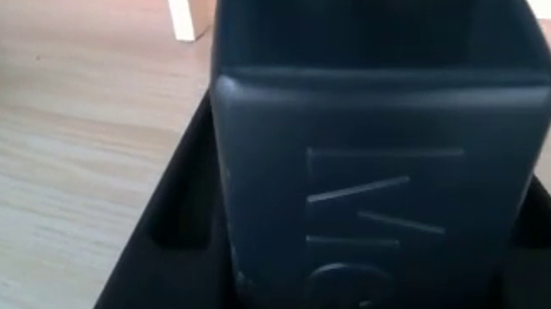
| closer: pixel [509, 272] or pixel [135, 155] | pixel [509, 272] |
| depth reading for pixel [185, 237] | 85 mm |
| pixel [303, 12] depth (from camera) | 61 mm |
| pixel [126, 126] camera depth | 365 mm |
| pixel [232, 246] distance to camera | 72 mm |
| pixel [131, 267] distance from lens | 78 mm |
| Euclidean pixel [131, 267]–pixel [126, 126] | 299 mm |
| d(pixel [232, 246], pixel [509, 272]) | 39 mm |
